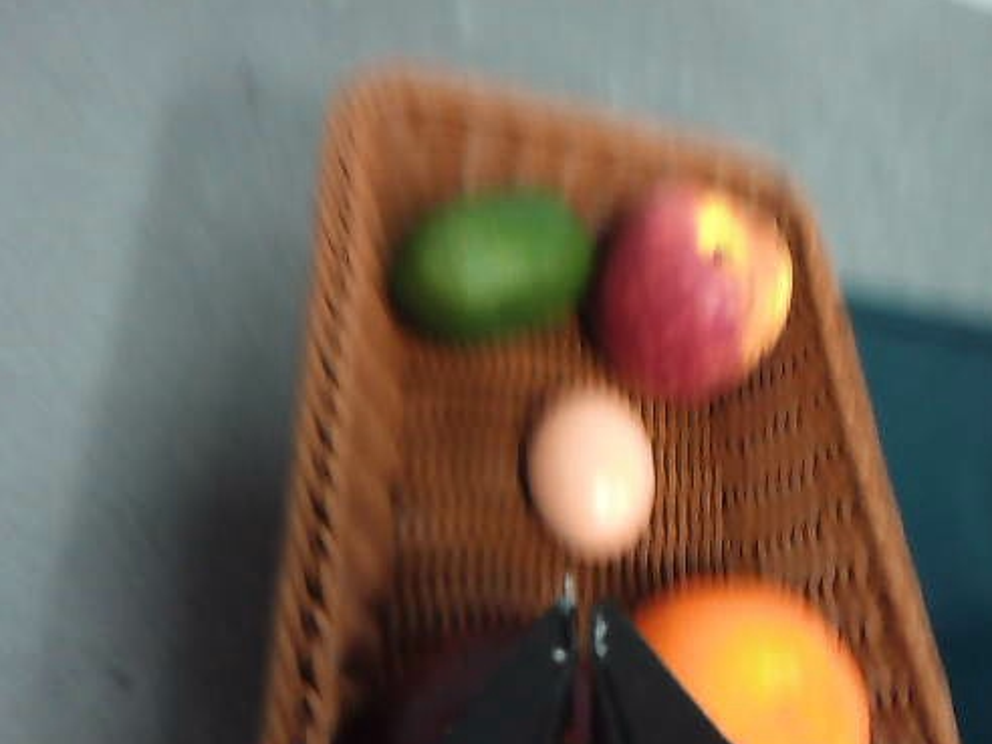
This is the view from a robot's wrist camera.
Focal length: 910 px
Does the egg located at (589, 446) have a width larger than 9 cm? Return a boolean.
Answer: false
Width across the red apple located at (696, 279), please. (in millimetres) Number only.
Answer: 71
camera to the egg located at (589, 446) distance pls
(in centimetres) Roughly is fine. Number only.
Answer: 30
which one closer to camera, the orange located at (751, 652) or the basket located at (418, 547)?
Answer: orange
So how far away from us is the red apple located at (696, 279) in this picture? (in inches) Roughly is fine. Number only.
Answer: 12
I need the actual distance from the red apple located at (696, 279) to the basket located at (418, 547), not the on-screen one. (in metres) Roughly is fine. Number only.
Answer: 0.13
